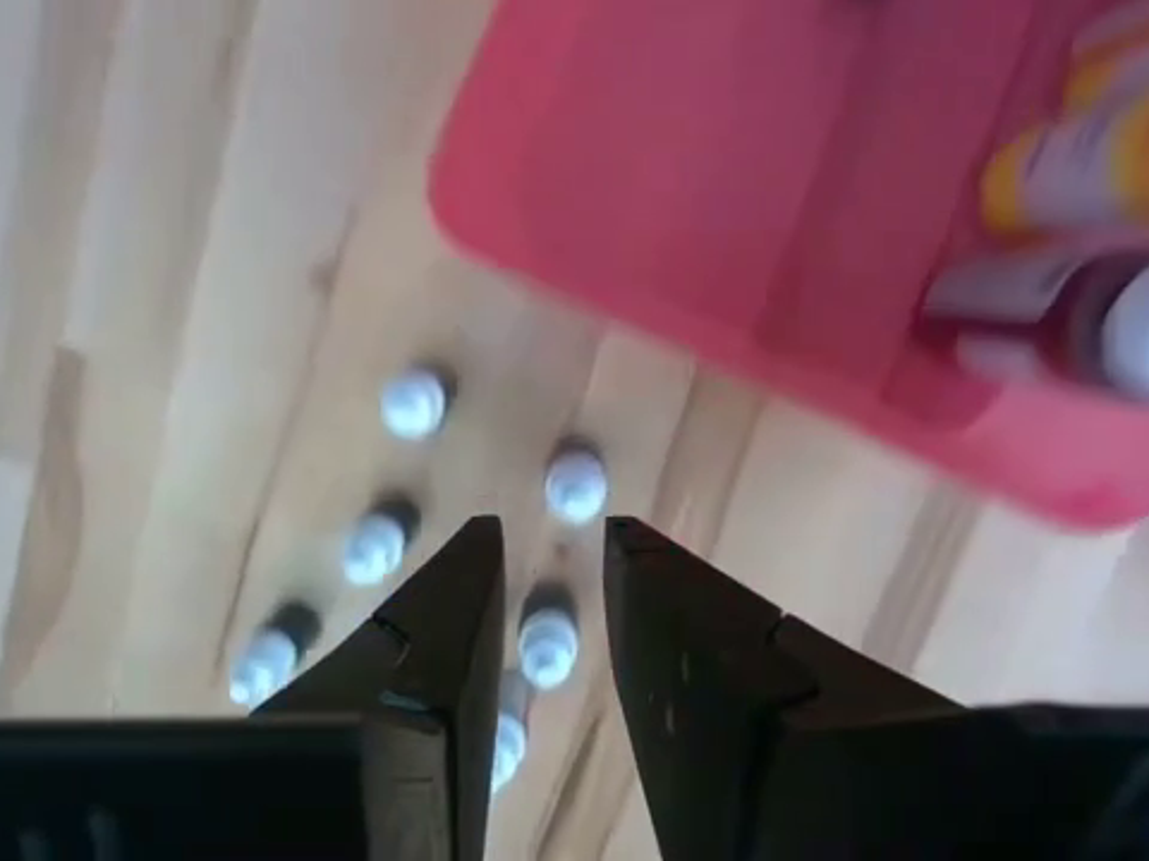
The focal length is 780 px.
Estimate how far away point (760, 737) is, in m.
0.062
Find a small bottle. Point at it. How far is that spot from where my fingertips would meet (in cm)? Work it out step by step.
Where the fingertips would meet: pixel (569, 559), depth ~ 10.9 cm
Small bottle: pixel (1133, 324), depth ~ 14.8 cm
Ahead = object depth - fingertip depth = 14.8 - 10.9 = 3.9 cm
Right of the fingertips ~ 11.2 cm
Down from the fingertips ~ -3.8 cm
Straight-line distance = sqrt(ahead**2 + right**2 + down**2) = sqrt(3.9**2 + 11.2**2 + (-3.8)**2) = 12.5 cm
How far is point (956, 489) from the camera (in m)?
0.243
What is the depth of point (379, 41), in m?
0.240
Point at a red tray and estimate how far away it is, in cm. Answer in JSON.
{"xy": [714, 154], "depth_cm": 23.4}
